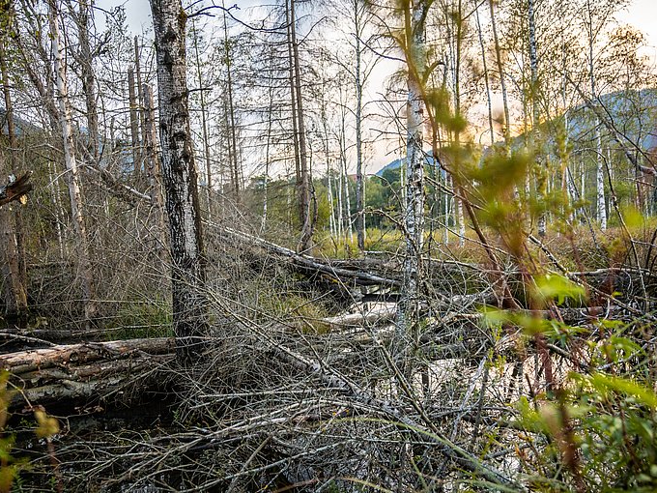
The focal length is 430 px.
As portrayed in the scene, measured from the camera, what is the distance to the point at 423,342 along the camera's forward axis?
395cm

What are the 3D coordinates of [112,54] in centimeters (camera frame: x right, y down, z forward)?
(-599, -532, 1185)

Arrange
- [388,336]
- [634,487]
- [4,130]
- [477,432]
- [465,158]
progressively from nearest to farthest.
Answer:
[465,158]
[634,487]
[477,432]
[388,336]
[4,130]

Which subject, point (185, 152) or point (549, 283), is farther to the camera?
point (185, 152)

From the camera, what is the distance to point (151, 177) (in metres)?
7.66

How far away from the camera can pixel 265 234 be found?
28.5ft

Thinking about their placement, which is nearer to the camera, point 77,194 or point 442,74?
point 442,74

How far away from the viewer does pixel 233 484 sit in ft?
7.92

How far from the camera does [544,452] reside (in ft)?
4.76

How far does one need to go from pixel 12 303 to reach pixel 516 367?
11769mm

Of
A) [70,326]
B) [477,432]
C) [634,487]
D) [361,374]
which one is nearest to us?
[634,487]

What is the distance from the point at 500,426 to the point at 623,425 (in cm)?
154

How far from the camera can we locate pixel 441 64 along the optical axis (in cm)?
95

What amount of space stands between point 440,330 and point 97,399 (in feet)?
13.6

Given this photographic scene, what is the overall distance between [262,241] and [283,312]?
8.76ft

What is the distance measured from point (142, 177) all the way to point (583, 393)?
29.9 feet

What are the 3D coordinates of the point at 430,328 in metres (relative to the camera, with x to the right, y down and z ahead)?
(0.78, 0.62, 3.25)

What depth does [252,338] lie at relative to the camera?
387 cm

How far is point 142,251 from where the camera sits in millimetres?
7175

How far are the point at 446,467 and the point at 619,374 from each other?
0.79 metres

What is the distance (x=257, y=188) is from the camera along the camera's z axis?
23904 millimetres

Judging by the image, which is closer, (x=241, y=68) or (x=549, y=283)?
(x=549, y=283)

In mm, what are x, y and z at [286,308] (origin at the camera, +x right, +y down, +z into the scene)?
(-494, 734, 5015)
